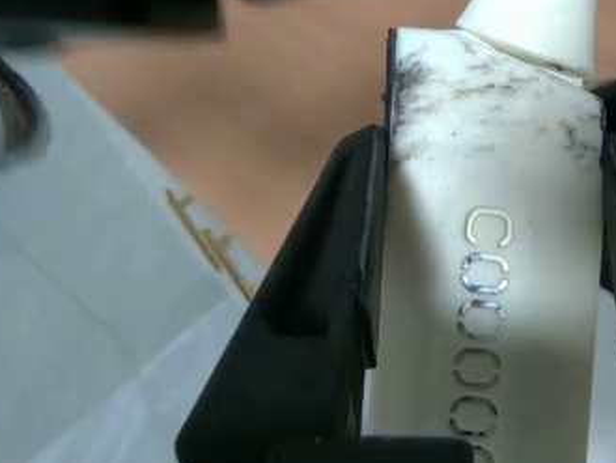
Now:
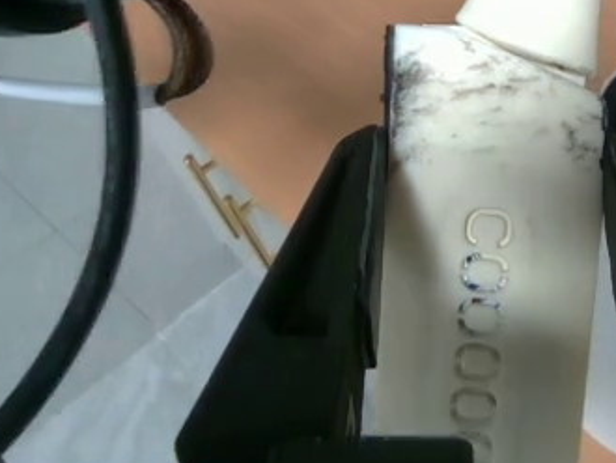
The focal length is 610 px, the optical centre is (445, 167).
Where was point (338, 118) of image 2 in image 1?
[310, 154]
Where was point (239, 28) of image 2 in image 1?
[216, 66]
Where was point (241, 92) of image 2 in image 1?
[218, 129]
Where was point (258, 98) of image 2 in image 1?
[234, 134]
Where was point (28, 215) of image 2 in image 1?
[10, 253]
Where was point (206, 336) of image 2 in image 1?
[191, 368]
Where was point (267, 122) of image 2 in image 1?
[243, 157]
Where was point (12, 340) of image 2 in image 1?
out of view
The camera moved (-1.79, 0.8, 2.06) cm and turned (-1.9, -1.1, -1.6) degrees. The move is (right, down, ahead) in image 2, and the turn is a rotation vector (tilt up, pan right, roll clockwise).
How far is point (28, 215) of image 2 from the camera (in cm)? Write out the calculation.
Same point in image 1: (10, 253)
Lens distortion: small
Corrected for the turn = (10, 253) rotated by (1.9, 1.1, 1.6) degrees = (27, 220)
Shift in y = 220 - 215 = 5 px, too small to triangulate
Estimated depth: about 96.6 cm
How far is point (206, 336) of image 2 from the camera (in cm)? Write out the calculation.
Same point in image 1: (191, 368)
Lens distortion: small
Corrected for the turn = (191, 368) rotated by (1.9, 1.1, 1.6) degrees = (202, 338)
Shift in x = 202 - 206 = -4 px, too small to triangulate
Estimated depth: about 134.8 cm
